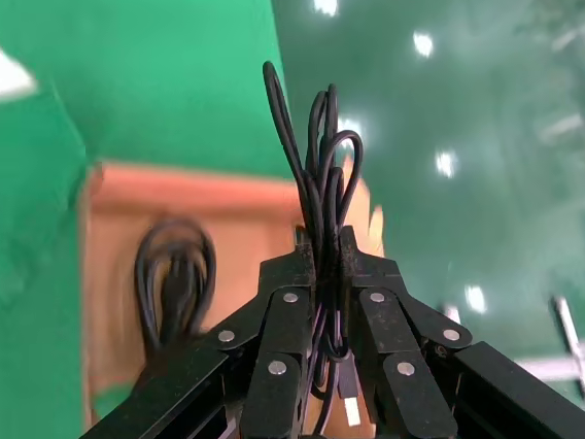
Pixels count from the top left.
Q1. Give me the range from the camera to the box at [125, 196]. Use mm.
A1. ~309 mm

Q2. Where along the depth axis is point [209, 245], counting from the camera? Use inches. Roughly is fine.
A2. ~13 in

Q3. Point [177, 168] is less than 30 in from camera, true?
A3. yes

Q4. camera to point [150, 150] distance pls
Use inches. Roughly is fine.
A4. ~14 in

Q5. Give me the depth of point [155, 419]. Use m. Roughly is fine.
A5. ~0.08 m

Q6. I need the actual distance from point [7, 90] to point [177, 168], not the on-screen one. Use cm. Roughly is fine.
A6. ~12 cm

